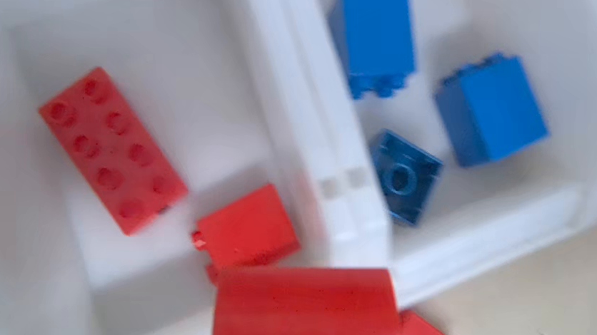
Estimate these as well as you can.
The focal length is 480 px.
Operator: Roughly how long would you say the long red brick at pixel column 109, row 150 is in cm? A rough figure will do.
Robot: 6 cm
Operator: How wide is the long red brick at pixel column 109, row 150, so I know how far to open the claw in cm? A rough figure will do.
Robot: 3 cm
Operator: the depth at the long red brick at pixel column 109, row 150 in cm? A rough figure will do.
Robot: 20 cm
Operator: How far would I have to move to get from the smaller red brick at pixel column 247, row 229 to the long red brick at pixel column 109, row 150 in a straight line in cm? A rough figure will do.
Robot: 7 cm
